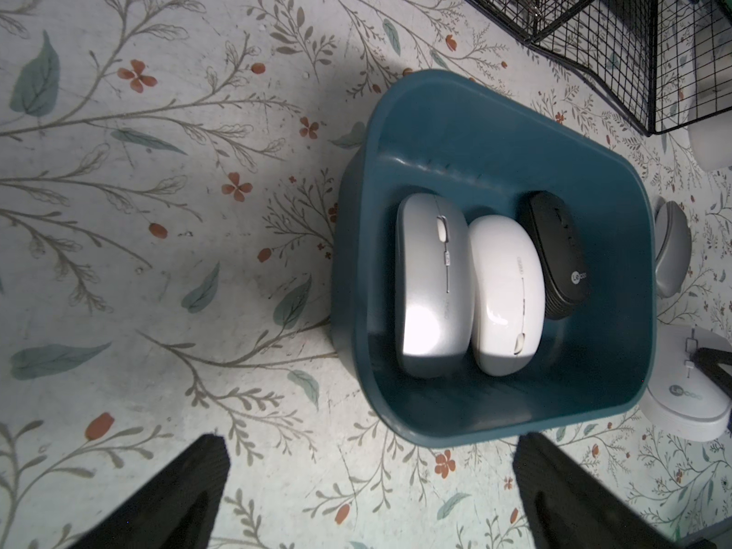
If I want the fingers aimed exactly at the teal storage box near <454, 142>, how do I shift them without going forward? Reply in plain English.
Lining the jaws up with the teal storage box near <454, 142> requires a translation of 0.056 m right and 0.070 m up.
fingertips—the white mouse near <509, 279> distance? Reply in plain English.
The white mouse near <509, 279> is located 0.154 m from the end effector's fingertips.
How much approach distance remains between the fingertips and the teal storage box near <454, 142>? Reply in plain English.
Along where the gripper points, the separation between its tips and the teal storage box near <454, 142> is 0.146 m.
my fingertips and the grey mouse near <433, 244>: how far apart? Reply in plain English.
From the fingertips, the distance to the grey mouse near <433, 244> comes to 0.120 m.
